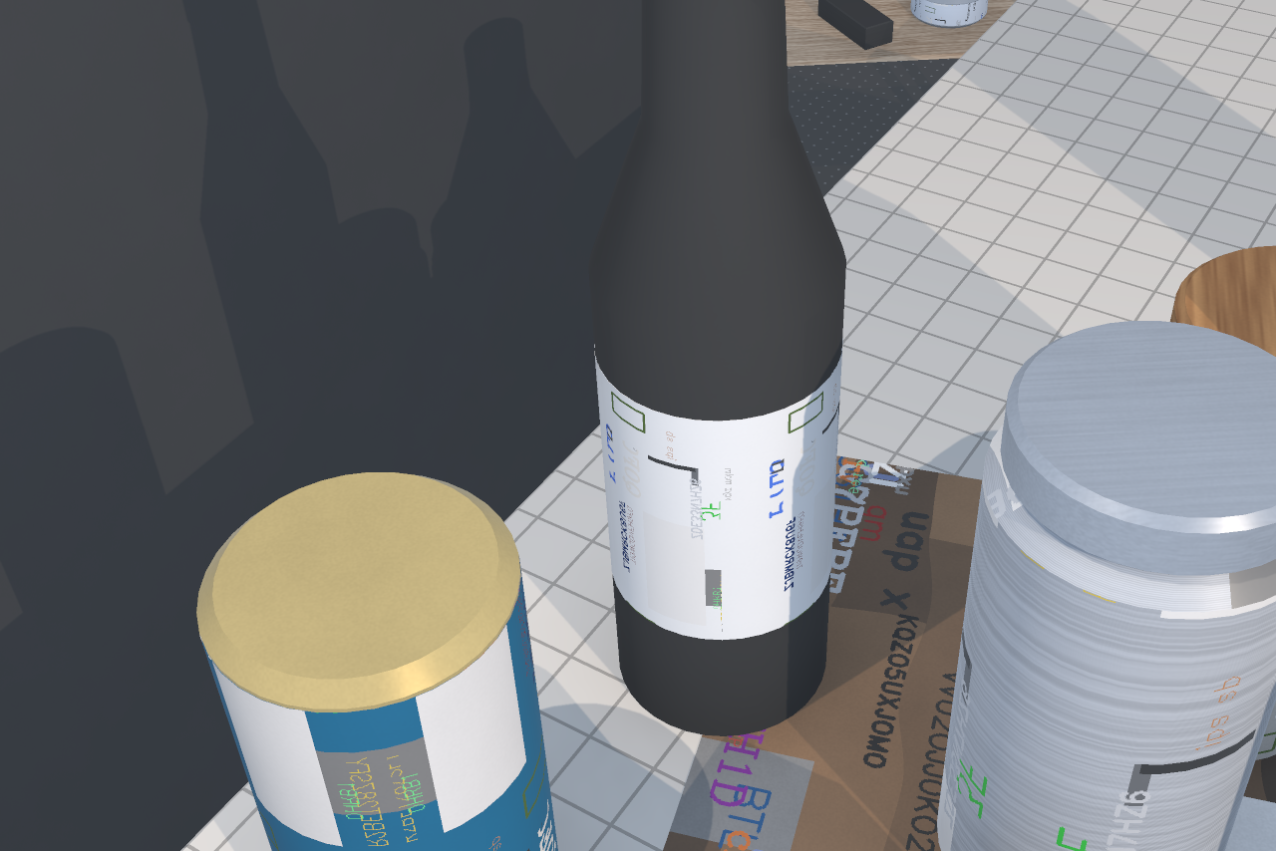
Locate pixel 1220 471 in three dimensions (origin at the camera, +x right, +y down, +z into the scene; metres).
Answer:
(0.109, 0.009, 0.299)

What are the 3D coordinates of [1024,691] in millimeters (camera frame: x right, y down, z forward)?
(80, 55, 333)

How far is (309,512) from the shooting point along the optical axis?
1.110 ft

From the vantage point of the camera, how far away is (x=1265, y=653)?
0.314 meters

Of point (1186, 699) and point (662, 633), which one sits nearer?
point (1186, 699)

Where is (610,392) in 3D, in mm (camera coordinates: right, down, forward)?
(-6, -8, 379)

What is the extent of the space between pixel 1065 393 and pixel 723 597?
4.64 inches

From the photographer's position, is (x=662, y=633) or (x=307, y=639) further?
(x=662, y=633)

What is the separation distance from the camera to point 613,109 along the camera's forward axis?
930 millimetres

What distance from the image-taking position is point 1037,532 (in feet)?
1.024

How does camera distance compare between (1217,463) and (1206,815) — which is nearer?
(1217,463)

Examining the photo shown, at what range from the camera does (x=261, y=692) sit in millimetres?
306

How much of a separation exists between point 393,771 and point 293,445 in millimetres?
483

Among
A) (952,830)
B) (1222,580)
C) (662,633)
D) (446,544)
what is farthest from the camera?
(662,633)

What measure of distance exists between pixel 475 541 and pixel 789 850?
139 mm

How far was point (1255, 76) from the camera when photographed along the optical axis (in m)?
0.698

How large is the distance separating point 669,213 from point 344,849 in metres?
0.150

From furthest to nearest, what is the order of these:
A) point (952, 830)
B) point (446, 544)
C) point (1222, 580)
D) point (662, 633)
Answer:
point (662, 633) → point (952, 830) → point (446, 544) → point (1222, 580)

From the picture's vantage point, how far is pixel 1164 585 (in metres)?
0.300

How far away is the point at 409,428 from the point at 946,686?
467 millimetres

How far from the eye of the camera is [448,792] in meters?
0.328

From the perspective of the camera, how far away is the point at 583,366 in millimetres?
1003

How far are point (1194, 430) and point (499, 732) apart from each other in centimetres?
15.1
